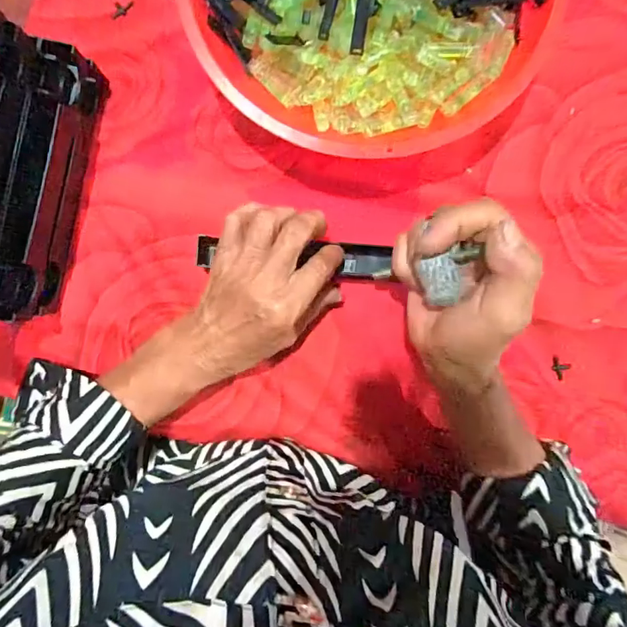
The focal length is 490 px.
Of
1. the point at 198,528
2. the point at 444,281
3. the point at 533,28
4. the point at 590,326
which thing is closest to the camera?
the point at 198,528

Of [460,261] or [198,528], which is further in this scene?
[460,261]

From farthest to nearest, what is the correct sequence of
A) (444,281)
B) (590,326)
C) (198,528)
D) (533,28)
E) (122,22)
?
1. (590,326)
2. (122,22)
3. (533,28)
4. (444,281)
5. (198,528)

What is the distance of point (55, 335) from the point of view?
0.373 meters

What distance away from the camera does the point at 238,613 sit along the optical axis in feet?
0.686

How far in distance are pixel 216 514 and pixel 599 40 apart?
17.18 inches

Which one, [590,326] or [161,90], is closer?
[161,90]

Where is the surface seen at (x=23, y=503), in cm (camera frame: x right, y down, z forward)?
(-18.1, 11.6, 29.2)

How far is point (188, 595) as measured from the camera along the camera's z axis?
21.0 centimetres

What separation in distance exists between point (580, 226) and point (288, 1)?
277 millimetres

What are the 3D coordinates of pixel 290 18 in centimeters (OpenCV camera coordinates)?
(-1.8, -21.4, 33.6)

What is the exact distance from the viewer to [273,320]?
0.302 meters

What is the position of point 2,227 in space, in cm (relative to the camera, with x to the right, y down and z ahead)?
(-21.2, -5.9, 30.5)

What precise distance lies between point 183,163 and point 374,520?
28.0cm

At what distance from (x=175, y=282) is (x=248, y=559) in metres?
0.210

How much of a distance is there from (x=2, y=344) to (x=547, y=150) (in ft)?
1.497

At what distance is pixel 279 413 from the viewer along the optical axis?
38.3cm

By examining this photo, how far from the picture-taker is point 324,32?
1.133ft

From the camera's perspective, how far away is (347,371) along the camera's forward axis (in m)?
0.384

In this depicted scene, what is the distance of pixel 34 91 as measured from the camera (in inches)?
11.98

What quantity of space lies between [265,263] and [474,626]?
0.693 feet

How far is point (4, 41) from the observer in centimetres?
26.8

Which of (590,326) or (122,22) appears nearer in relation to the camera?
(122,22)
